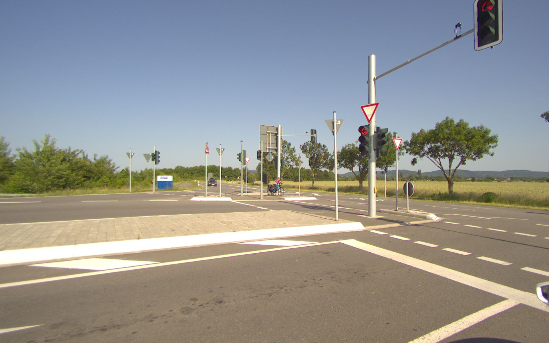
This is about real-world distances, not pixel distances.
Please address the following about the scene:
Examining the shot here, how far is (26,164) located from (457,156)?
47150mm

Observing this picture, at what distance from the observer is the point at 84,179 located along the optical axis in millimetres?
32638

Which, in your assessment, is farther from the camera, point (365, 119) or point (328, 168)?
point (328, 168)

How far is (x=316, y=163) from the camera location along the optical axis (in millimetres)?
57965

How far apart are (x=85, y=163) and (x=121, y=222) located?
32.3 metres

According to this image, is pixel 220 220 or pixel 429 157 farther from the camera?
pixel 429 157

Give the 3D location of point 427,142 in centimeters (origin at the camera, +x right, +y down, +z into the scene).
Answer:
(1982, -397, 3690)

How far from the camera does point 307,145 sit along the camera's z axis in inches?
2291

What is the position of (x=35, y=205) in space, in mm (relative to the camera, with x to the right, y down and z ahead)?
(-9098, 1143, 10639)

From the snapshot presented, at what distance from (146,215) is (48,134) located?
87.8ft

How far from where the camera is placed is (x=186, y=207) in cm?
1223

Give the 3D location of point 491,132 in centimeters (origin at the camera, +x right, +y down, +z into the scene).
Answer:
(2406, -440, 3146)

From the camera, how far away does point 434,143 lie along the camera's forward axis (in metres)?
38.4

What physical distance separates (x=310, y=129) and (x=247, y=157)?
6967mm

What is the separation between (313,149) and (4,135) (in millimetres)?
44833

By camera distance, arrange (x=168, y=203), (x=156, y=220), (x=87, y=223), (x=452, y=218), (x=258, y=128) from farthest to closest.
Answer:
(x=258, y=128) > (x=168, y=203) > (x=452, y=218) > (x=156, y=220) > (x=87, y=223)

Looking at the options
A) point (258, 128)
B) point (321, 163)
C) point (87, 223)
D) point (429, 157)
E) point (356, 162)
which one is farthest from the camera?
point (321, 163)

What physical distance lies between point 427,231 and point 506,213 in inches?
345

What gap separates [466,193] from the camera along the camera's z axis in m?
31.4

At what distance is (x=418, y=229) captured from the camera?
7.95 meters

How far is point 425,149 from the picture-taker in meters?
38.2

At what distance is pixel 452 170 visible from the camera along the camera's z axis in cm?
3365

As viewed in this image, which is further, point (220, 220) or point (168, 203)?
point (168, 203)
